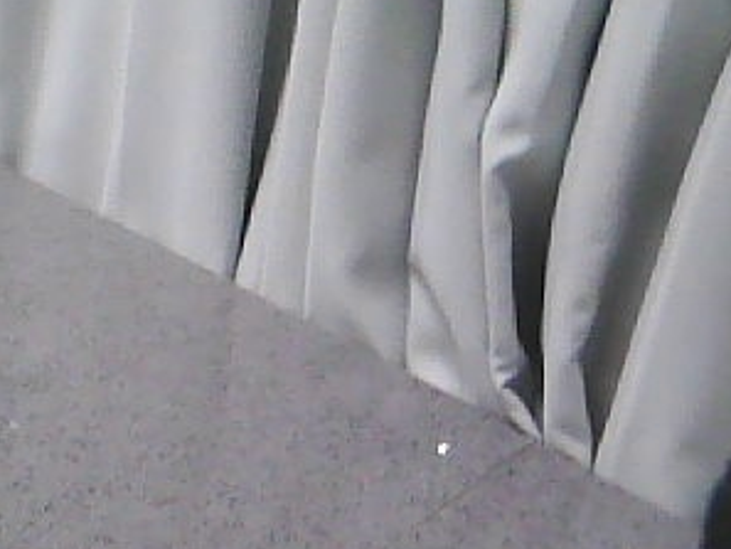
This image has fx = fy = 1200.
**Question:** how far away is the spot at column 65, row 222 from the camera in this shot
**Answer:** I'd say 71.5cm.

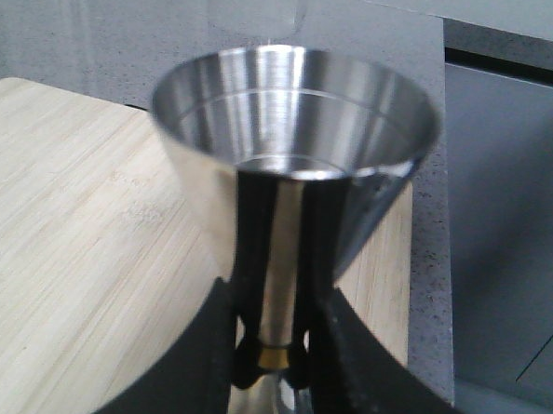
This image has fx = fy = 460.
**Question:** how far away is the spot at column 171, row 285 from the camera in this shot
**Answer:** I'd say 19.5cm.

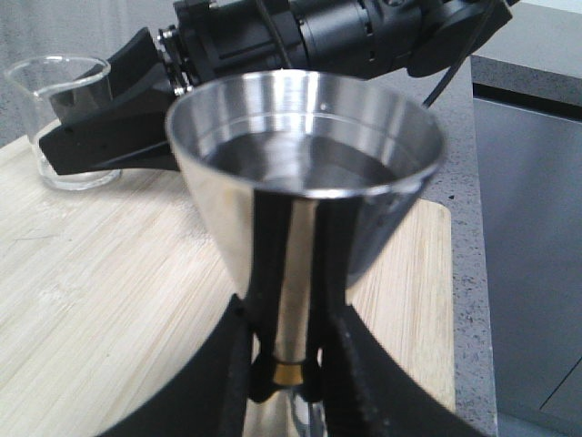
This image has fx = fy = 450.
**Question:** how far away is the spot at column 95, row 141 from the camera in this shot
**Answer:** I'd say 22.9cm.

